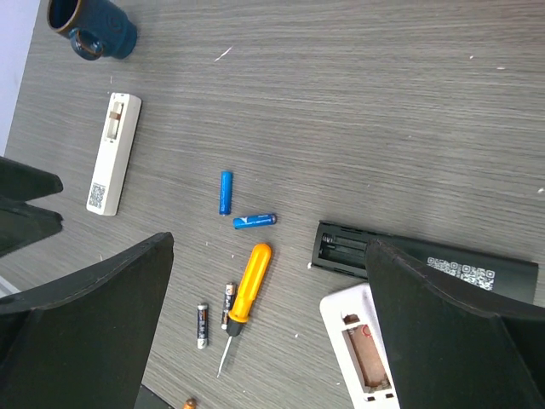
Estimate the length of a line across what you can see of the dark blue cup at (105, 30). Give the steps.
Real size ≈ 9.2 cm
Edges: (54, 30), (136, 30)
Size in pixels = 136 - 54 = 82 px
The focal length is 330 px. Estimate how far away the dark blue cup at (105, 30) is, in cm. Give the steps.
Distance = focal length · real size / size in pixels = 330 · 9.2 / 82 = 37.0 cm
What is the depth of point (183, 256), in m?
0.356
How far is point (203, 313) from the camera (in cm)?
32.8
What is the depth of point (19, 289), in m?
0.500
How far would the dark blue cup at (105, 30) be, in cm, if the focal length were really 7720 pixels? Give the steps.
Distance = focal length · real size / size in pixels = 7720 · 9.2 / 82 = 866.1 cm
